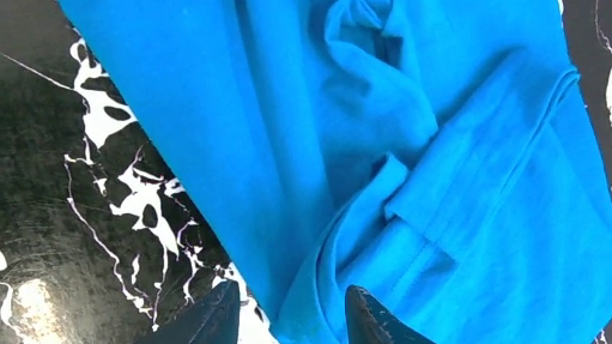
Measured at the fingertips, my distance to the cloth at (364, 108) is 9 centimeters.
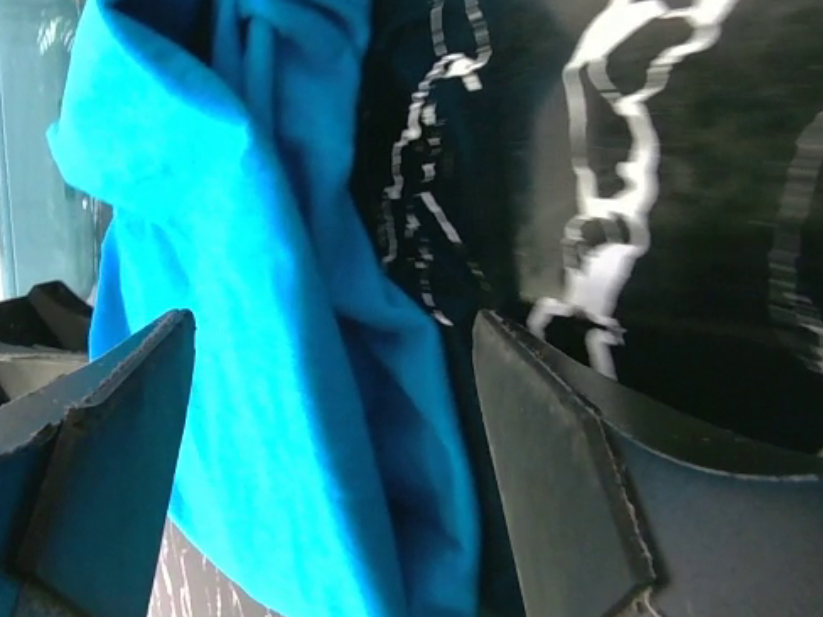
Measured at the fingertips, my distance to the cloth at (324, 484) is 4 centimeters.
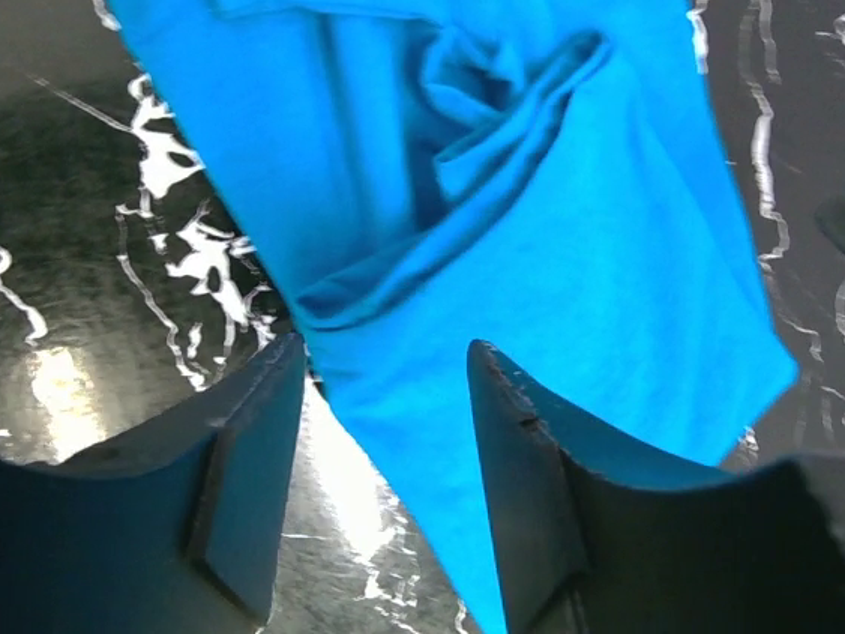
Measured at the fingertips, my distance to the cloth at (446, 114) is 10 centimeters.
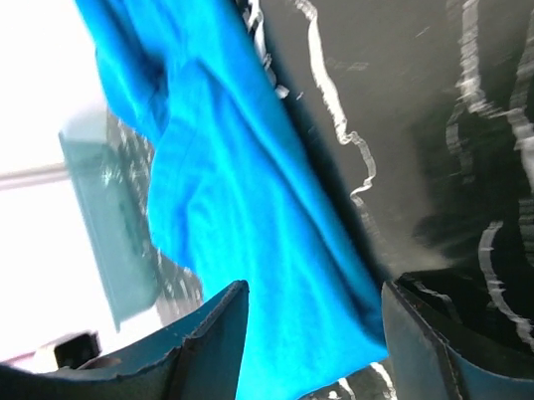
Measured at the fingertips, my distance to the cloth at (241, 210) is 8 centimeters.
